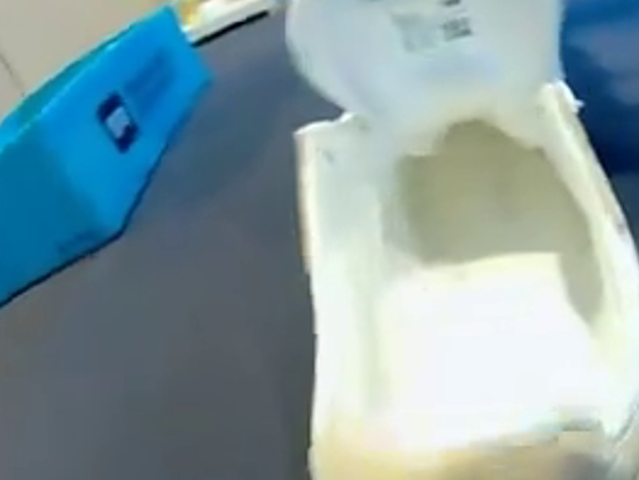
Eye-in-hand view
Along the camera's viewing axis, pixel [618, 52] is 38.1 centimetres out.
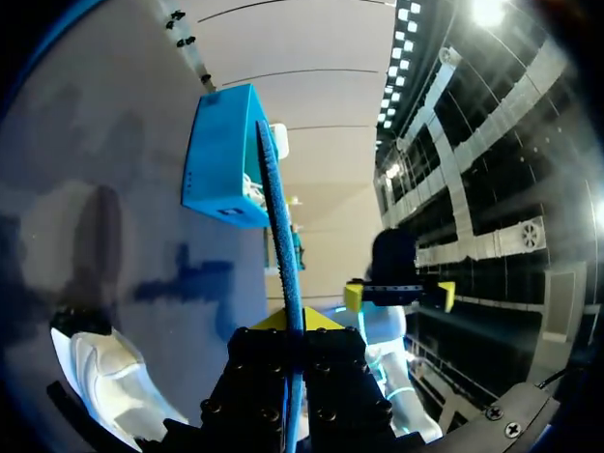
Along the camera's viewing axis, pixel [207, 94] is 40.2 centimetres out.
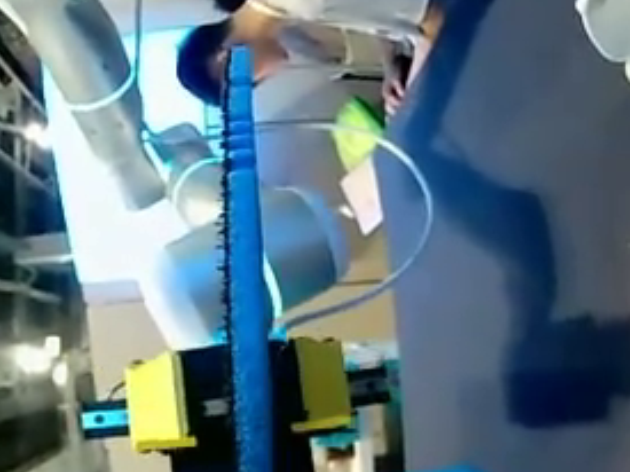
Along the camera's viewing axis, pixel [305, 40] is 201.2 centimetres out.
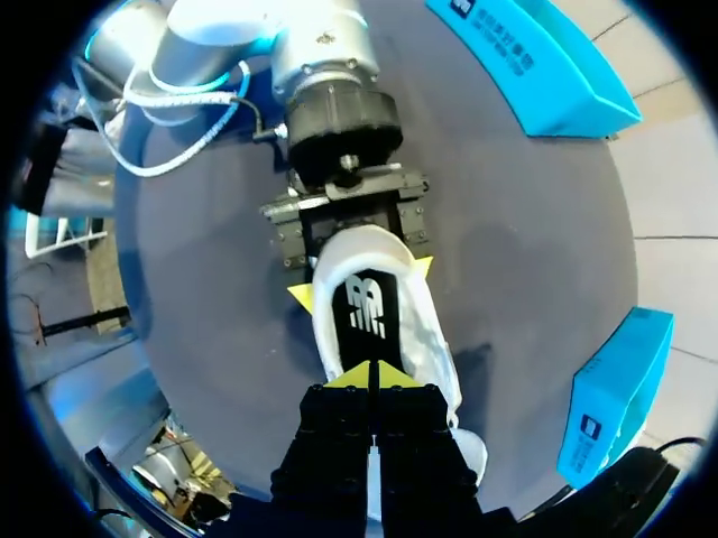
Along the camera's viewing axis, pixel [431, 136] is 23.3 centimetres out.
